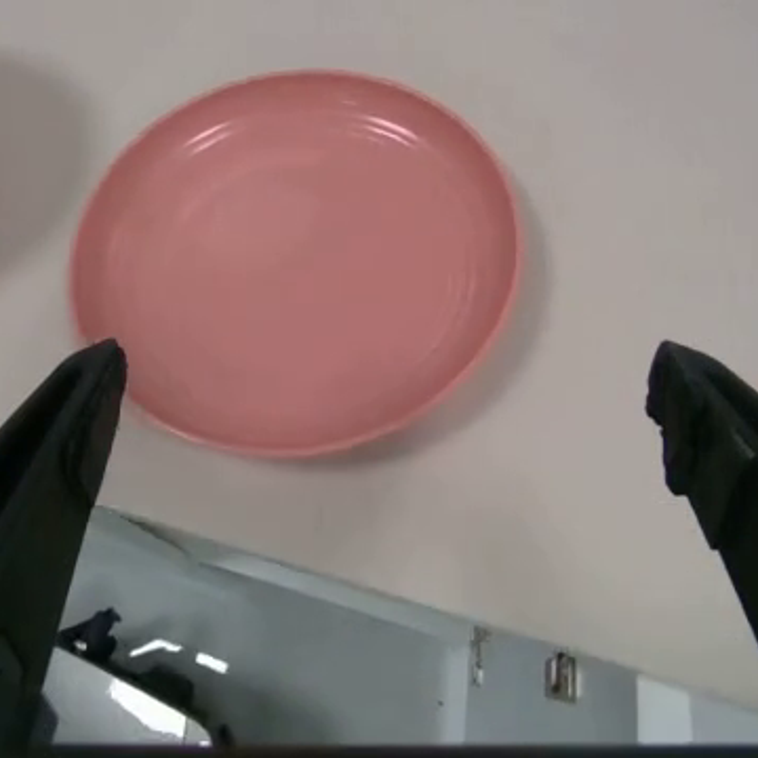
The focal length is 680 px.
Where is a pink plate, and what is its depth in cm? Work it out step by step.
Pixel: (297, 253)
Endpoints: (145, 412), (446, 111)
Span in the image = √((446 - 145)² + (412 - 111)²) = 426 px
Real span ≈ 17.1 cm
Distance = focal length · real span / span in the image = 680 · 17.1 / 426 = 27.3 cm
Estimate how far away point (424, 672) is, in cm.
91.7
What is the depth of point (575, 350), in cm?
25.6
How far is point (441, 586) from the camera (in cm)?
22.7
